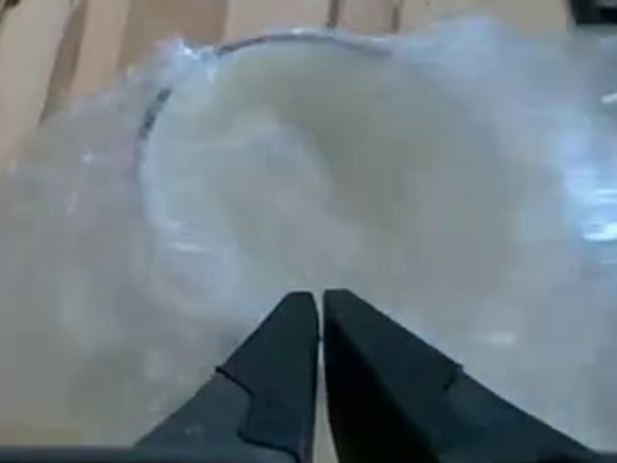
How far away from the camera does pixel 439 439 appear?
0.062m

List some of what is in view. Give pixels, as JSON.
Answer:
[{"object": "wrap", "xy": [408, 230]}]

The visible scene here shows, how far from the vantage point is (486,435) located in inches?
2.49

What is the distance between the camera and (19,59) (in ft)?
0.891

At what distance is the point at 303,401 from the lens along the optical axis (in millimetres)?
71

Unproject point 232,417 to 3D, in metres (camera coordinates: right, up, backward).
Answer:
(-0.008, -0.019, -0.066)

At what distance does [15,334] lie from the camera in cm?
21.9

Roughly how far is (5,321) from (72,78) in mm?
112

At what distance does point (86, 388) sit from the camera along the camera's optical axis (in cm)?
21.6

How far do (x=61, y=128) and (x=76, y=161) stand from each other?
0.060 feet

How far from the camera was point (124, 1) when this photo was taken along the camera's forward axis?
0.303m

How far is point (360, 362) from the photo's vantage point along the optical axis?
84mm

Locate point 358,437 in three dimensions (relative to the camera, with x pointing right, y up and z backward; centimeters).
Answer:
(0.6, -2.6, -8.6)

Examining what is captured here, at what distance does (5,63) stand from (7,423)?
152 millimetres

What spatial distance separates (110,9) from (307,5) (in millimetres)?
99
